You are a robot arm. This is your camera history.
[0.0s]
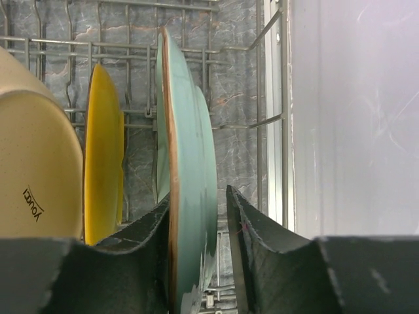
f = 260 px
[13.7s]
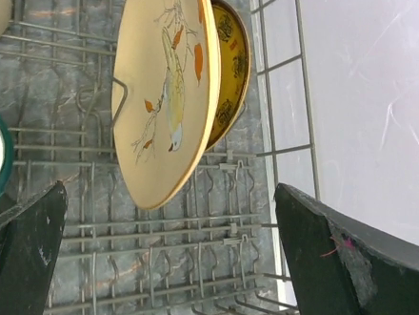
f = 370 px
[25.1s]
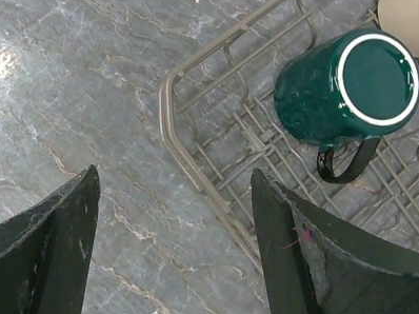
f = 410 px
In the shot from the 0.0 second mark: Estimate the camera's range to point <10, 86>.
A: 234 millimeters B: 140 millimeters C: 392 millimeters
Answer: B
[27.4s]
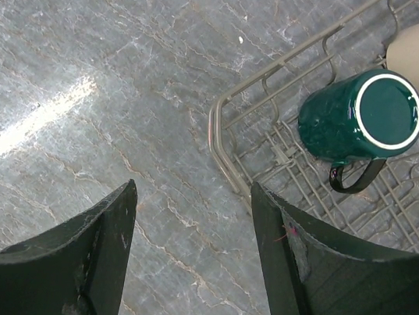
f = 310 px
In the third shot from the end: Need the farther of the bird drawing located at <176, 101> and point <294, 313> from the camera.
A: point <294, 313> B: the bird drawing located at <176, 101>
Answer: A
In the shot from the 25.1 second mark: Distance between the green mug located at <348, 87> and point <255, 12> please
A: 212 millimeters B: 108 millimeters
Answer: B
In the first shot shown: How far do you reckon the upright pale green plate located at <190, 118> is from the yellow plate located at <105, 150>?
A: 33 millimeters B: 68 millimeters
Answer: B
